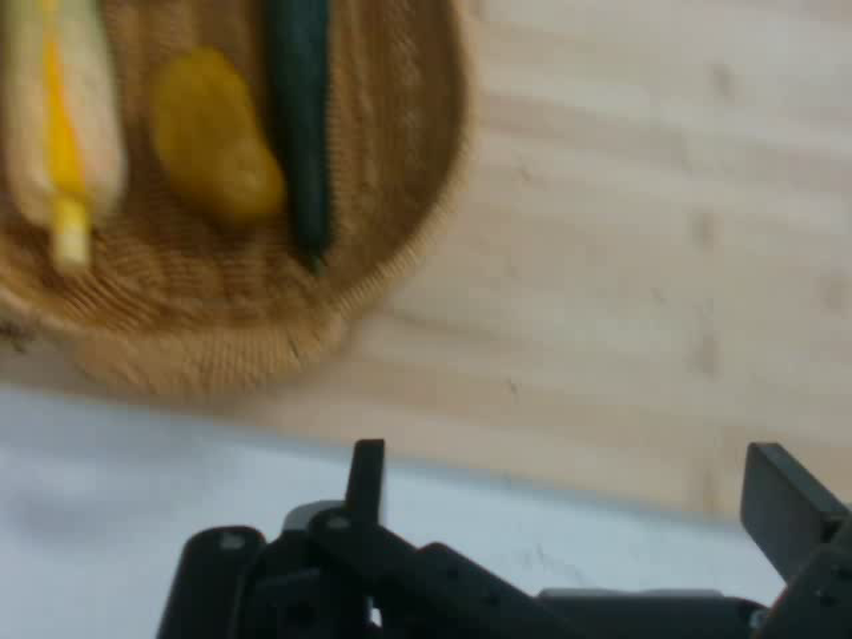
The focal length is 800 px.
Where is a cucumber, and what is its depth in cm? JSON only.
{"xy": [297, 23], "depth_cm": 36.1}
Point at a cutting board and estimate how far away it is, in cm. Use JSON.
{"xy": [629, 312], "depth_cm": 43.0}
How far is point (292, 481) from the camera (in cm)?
38.8
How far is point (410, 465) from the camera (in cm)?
39.5
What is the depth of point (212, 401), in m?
0.397
